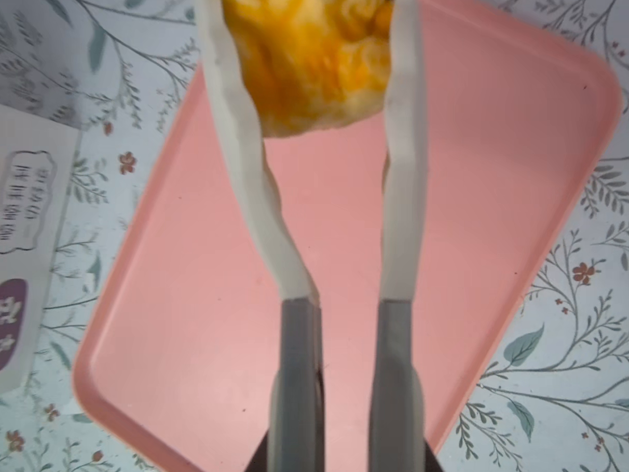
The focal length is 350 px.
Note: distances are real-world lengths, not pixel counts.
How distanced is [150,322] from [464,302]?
0.240 m

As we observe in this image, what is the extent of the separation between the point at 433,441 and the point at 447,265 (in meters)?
0.114

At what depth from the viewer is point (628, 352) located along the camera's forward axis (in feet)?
0.678

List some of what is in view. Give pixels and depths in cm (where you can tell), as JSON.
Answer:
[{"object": "braided fake bread", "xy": [313, 36]}, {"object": "flat pink tray", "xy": [496, 154], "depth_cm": 22.1}]

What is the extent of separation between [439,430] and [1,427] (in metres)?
0.374

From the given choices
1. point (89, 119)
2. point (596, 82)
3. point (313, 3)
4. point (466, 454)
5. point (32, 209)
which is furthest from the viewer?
point (89, 119)

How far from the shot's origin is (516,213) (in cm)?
21.8

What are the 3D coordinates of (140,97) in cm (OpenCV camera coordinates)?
(-13.6, -10.2, 29.3)

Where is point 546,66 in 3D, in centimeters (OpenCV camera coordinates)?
(15.0, -10.2, 21.3)

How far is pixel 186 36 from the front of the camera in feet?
0.926

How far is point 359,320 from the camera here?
245mm

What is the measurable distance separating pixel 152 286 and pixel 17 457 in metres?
0.198

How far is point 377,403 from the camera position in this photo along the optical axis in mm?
61

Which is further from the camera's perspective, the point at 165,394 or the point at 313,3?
the point at 165,394

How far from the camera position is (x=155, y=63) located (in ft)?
0.948

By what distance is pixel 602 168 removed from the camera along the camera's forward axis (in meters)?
0.210

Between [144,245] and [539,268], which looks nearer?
[539,268]

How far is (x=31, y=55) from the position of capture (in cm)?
31.7
